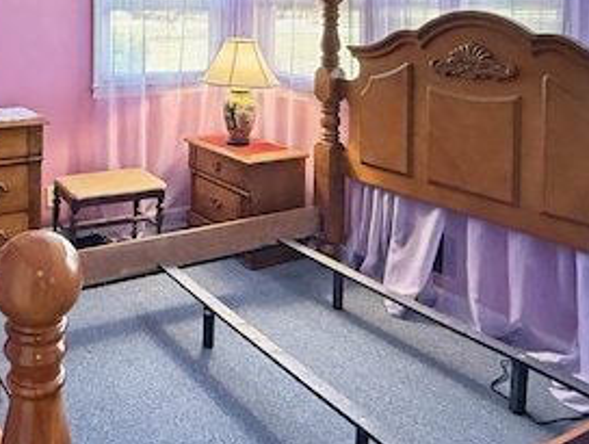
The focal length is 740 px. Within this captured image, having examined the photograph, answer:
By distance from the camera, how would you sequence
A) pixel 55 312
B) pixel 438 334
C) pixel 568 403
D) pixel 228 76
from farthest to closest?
pixel 228 76 → pixel 438 334 → pixel 568 403 → pixel 55 312

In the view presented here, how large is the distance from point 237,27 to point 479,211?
240 centimetres

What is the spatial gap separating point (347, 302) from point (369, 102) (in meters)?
0.95

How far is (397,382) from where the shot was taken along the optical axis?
2925 mm

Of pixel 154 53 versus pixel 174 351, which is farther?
pixel 154 53

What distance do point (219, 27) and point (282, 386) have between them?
107 inches

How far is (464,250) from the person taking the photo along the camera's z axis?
3.55 metres

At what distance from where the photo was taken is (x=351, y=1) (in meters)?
3.94

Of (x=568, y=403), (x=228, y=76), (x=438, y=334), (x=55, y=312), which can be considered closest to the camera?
(x=55, y=312)

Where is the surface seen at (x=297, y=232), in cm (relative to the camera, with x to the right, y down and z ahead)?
(0, 4, 351)

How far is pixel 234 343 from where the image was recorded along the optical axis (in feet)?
10.3

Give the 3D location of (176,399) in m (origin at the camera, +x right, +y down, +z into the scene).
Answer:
(-0.43, 0.63, 2.68)

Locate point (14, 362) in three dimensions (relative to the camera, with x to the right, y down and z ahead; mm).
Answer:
(-365, 183, 937)

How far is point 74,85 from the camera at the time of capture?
14.1 feet

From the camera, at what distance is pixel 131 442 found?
2.40m

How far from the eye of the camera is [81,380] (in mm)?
2751

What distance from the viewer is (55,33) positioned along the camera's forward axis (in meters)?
4.15

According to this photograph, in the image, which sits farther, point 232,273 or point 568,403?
point 232,273

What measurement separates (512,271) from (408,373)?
2.12 feet

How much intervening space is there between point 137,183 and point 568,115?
237cm

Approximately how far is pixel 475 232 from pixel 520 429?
98 centimetres

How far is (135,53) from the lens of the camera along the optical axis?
4.43 meters
